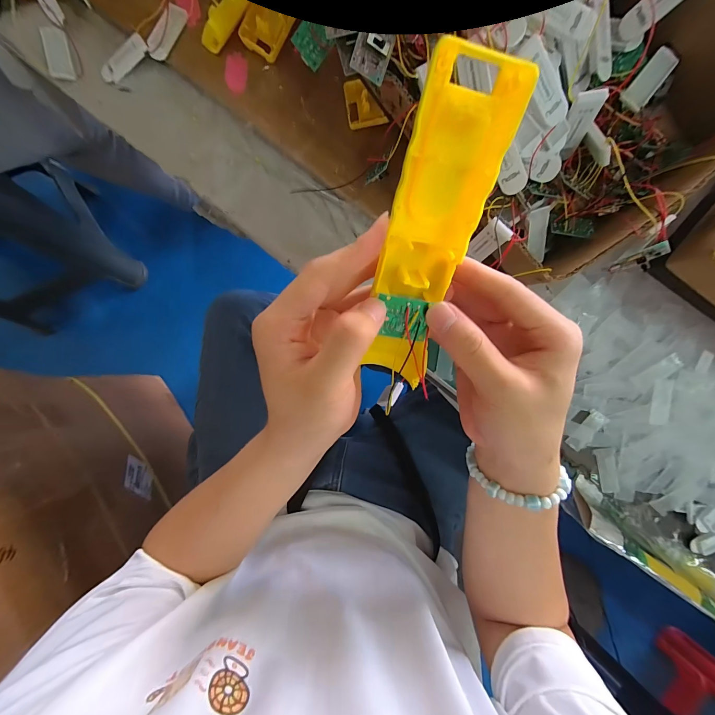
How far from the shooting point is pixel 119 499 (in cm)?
52.2

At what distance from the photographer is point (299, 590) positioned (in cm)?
27.4

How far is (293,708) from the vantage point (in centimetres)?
17.9

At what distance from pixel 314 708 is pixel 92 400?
2.215 feet

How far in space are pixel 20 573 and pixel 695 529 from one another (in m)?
0.769

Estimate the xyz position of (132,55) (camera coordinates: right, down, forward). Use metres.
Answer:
(-0.237, -0.318, 0.325)

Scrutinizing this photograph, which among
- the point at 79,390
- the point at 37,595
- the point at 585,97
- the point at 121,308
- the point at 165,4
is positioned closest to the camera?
the point at 585,97

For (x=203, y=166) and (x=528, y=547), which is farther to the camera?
(x=203, y=166)

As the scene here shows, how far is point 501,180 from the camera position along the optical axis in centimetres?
24.9

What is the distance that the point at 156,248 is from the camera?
40.70 inches

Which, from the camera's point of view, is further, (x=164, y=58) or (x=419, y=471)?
(x=419, y=471)

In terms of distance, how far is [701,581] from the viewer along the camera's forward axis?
0.350 metres

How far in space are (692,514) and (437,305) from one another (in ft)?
1.385

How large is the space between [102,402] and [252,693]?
0.651 meters

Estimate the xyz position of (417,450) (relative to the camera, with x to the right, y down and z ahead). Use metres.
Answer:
(0.094, 0.145, 0.486)

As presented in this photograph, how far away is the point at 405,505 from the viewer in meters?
0.435

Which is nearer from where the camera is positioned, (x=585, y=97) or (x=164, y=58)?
(x=585, y=97)

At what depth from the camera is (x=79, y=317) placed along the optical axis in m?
1.048

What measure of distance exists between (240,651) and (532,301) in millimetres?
286

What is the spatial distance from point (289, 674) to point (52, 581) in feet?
1.281

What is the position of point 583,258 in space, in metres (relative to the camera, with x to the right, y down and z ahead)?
(0.183, -0.080, 0.251)

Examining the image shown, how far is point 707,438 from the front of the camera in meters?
0.317

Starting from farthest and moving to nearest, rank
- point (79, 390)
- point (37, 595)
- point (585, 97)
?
point (79, 390), point (37, 595), point (585, 97)
